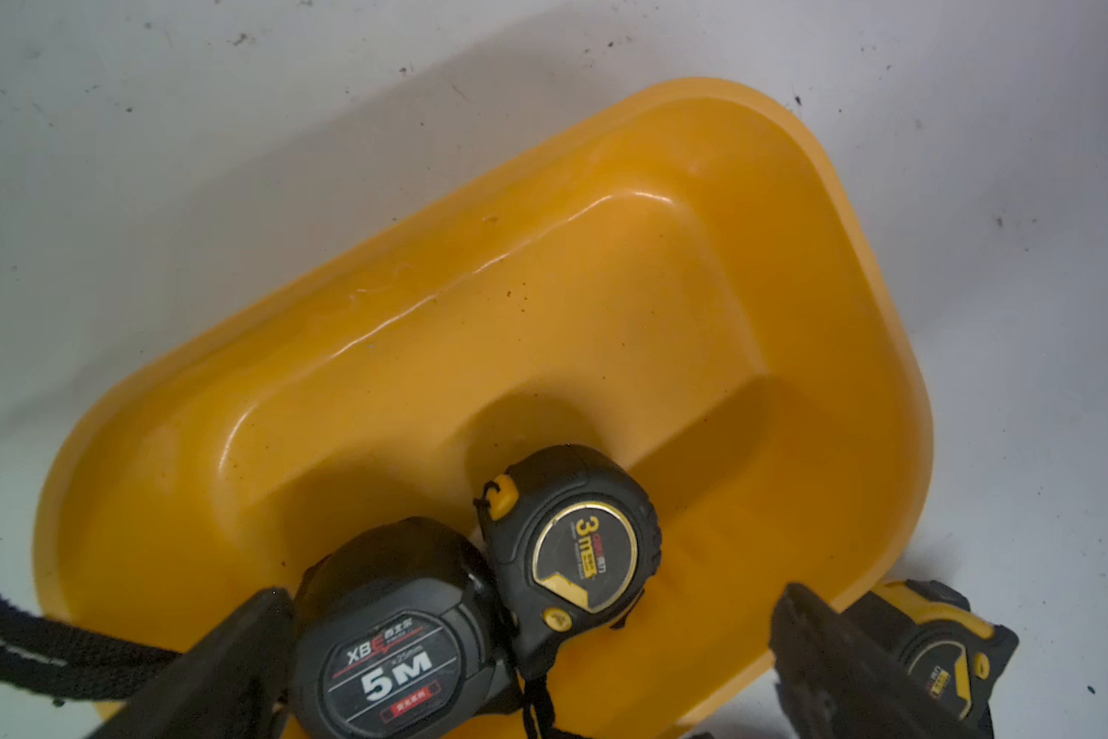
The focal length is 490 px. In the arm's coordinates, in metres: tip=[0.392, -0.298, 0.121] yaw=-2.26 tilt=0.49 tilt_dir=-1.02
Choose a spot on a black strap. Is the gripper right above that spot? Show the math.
Black strap: at (50, 658)
Going straight down, the gripper lands at: (492, 471)
Offset right in the image ≈ -0.112 m
Offset up in the image ≈ -0.023 m
Image right, in the arm's axes = (cos(yaw), sin(yaw)) = (cos(-2.26), sin(-2.26)) = (-0.636, -0.772)
Image up, in the arm's axes = (-sin(yaw), cos(yaw)) = (0.772, -0.636)
Move = offset right × image right + offset up × image up = -0.112 × (-0.636, -0.772) + (-0.023) × (0.772, -0.636) = (0.053, 0.101) m
Target = tip + move = (0.392, -0.298) + (0.053, 0.101) = (0.445, -0.197) m
Distance to move = √(0.053² + 0.101²) = 0.114 m
Lined up (within 0.02 m)? 0.114 ≥ 0.02, so no
